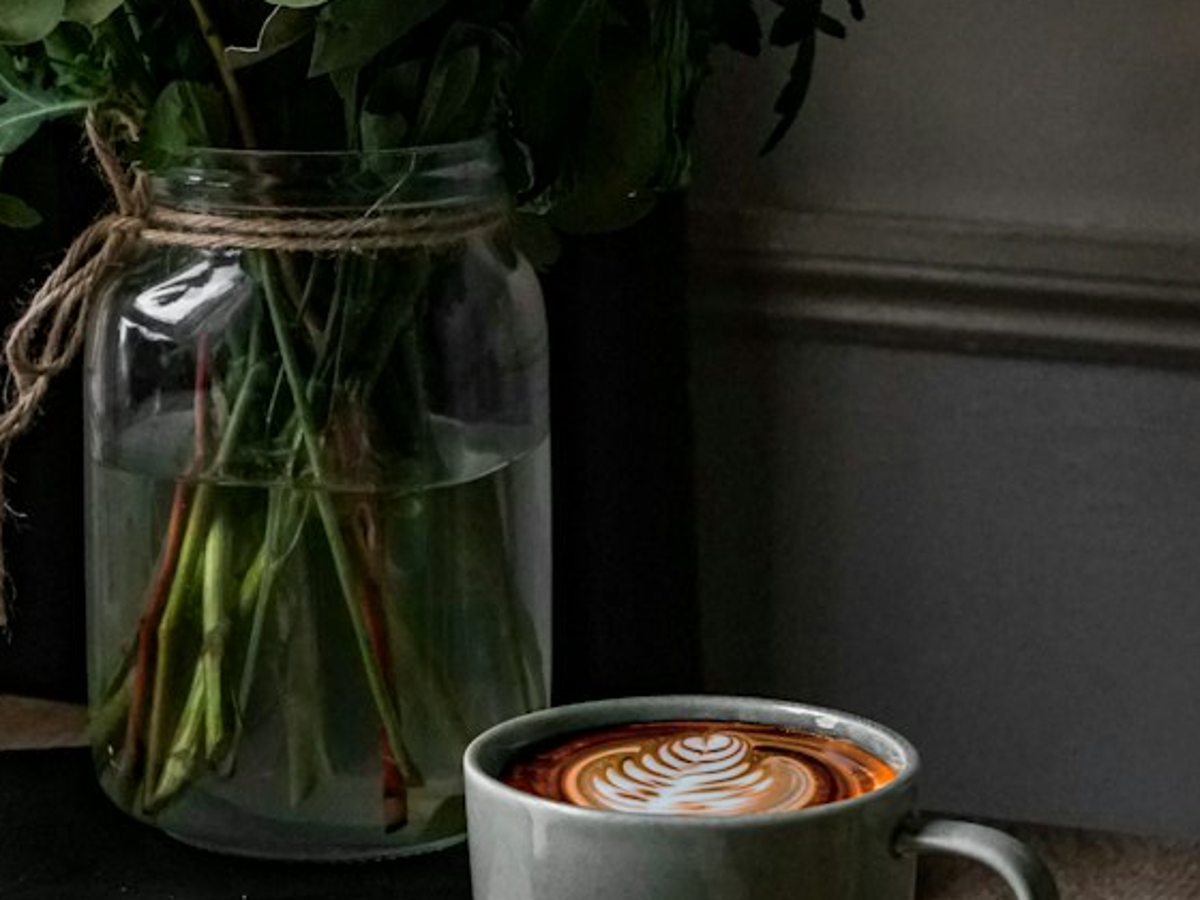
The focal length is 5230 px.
### Can the hand, opened 0.09 m, get around the glass mason jar vase @ 311,496?
A) Yes B) No
B

### Say which is physically larger, the latte art @ 699,768 or the glass mason jar vase @ 311,496.
A) the latte art B) the glass mason jar vase
B

### Give me the range from the camera to the glass mason jar vase @ 311,496.
A) 1.27 m B) 0.60 m C) 2.69 m
A

### So how far away from us is the latte art @ 699,768 in this picture?
A) 0.42 m B) 1.18 m C) 0.70 m
B

